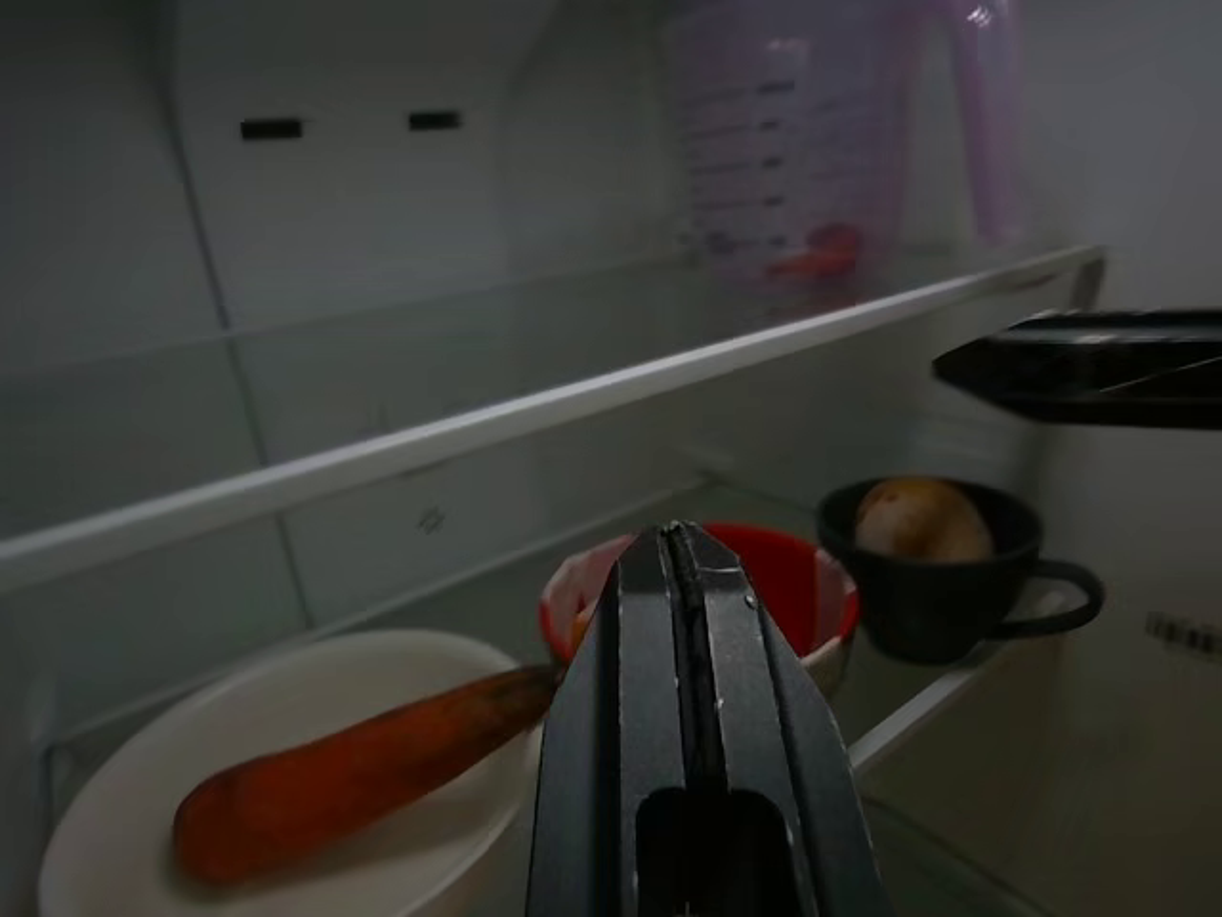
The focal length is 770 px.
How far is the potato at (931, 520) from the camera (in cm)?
34.9
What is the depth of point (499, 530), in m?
0.50
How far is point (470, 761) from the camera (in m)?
0.26
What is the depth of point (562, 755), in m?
0.07
